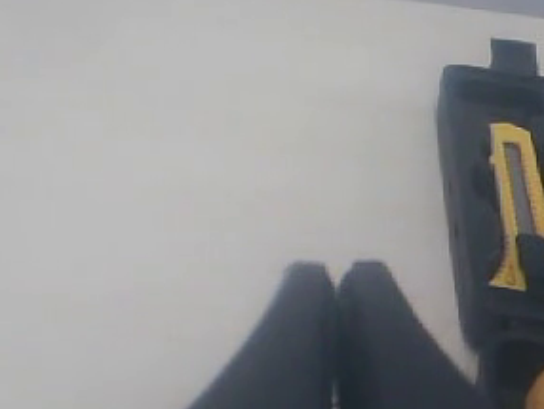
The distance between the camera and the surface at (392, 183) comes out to 479 millimeters.
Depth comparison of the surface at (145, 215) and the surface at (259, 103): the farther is the surface at (259, 103).
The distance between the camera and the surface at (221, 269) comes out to 413 millimeters.
